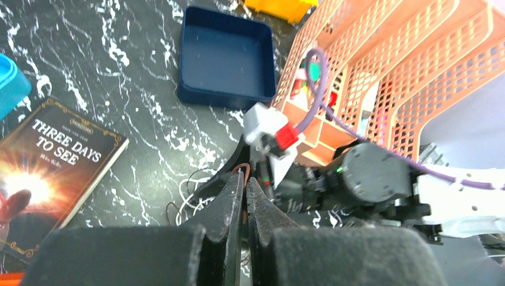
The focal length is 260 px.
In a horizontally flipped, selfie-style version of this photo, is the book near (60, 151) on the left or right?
right
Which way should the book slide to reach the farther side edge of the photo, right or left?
right
